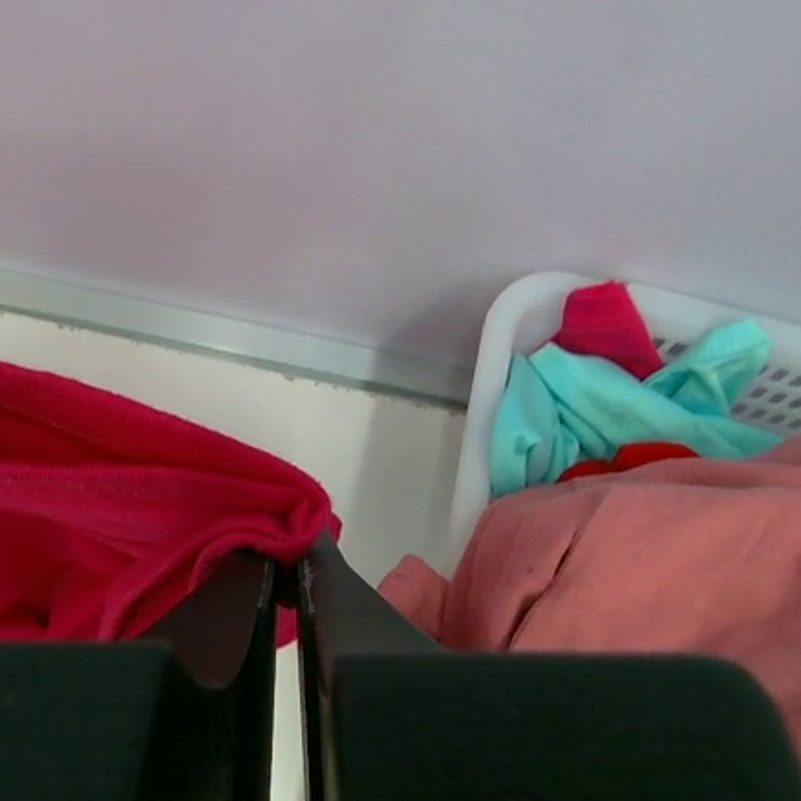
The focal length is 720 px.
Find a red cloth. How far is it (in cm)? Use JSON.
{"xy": [602, 324], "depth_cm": 31.1}
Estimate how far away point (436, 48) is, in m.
0.232
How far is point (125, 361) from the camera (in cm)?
39.8
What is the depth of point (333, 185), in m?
0.300
